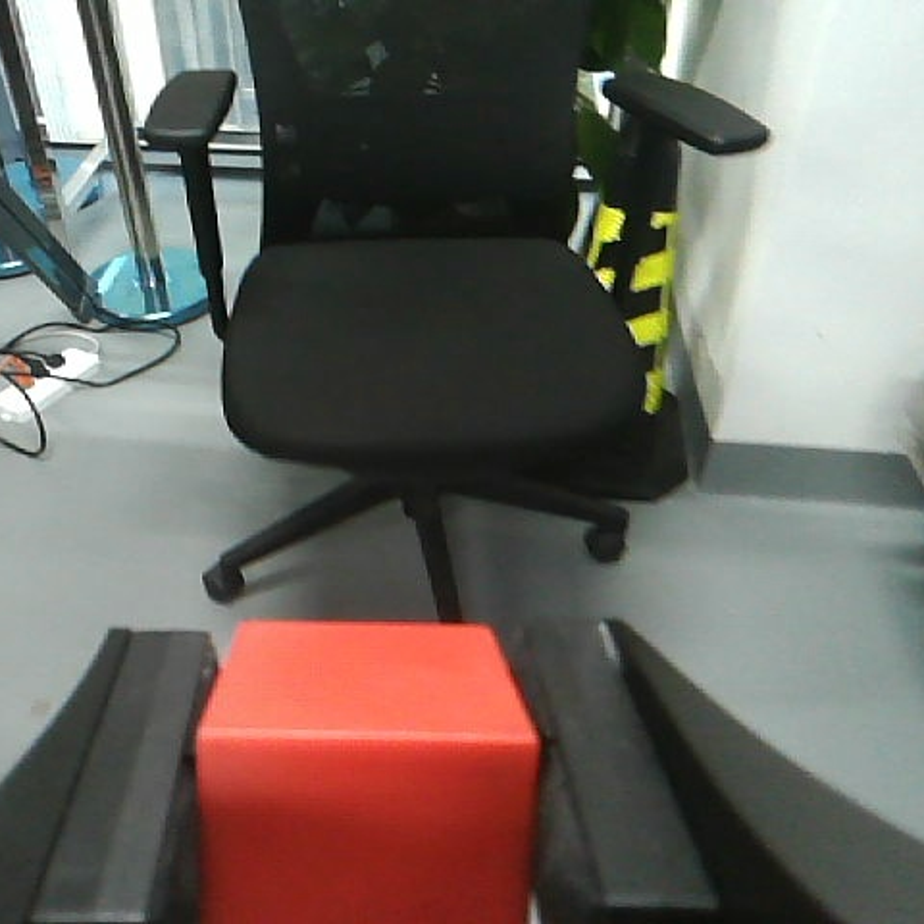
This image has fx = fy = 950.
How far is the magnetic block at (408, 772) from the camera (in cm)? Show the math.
Actual span ~ 3.1 cm
Edge pixels: (199, 772), (538, 772)
Span in the image = 538 - 199 = 339 px
Depth = focal length * actual span / span in the image = 950 * 3.1 / 339 = 8.7 cm
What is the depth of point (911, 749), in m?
1.175
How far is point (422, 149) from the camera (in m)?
1.310
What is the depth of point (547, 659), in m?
0.097
